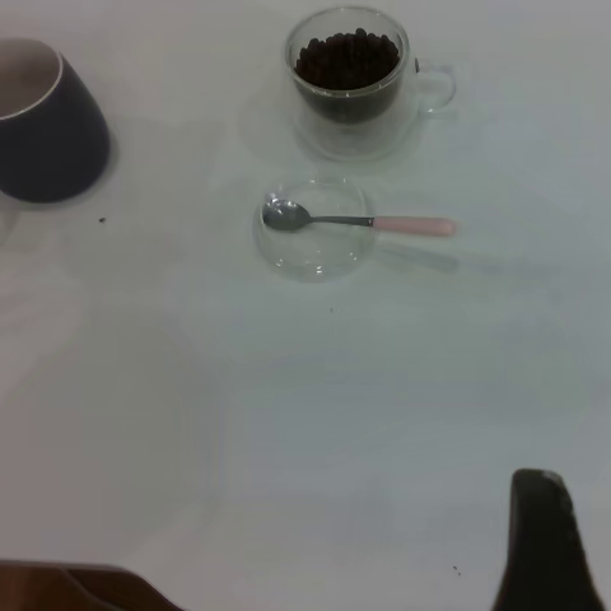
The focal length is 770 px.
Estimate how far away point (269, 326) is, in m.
0.504
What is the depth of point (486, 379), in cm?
48.5
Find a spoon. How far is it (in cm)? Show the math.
Position in the image: (284, 215)
Endpoints: (263, 212), (450, 235)
Size in pixels = √((450 - 263)² + (235 - 212)²) = 188 px
Physical size ≈ 13.2 cm
Distance from the camera = focal length × physical size / size in pixels = 770 × 13.2 / 188 = 54.1 cm
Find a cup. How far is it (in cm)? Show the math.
Position in the image: (55, 139)
Endpoints: (54, 50), (54, 201)
Size in pixels = 201 - 50 = 151 px
Physical size ≈ 10.2 cm
Distance from the camera = focal length × physical size / size in pixels = 770 × 10.2 / 151 = 52.0 cm
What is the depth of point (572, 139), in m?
0.572
